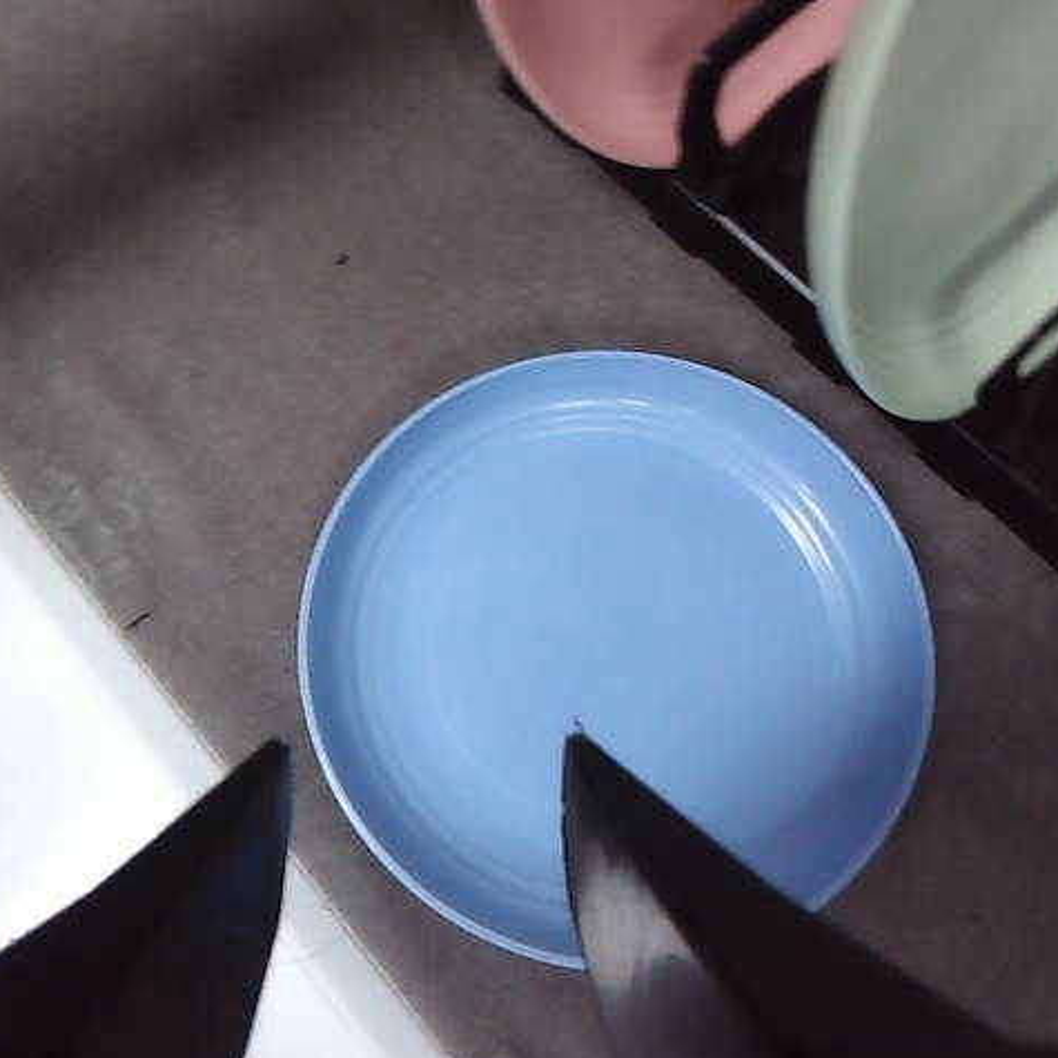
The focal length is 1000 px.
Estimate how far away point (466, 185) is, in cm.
39.5
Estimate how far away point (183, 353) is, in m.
0.38
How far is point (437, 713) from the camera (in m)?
0.34
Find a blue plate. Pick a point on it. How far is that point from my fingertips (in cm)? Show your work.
Where the fingertips would meet: at (428, 772), depth ≈ 12.3 cm
Blue plate: at (615, 647), depth ≈ 34.0 cm
Ahead = object depth - fingertip depth = 34.0 - 12.3 = 21.7 cm
Right of the fingertips ≈ 6.5 cm
Down from the fingertips ≈ 1.0 cm
Distance = √(ahead² + right² + down²) = √(21.7² + 6.5² + 1.0²) = 22.7 cm
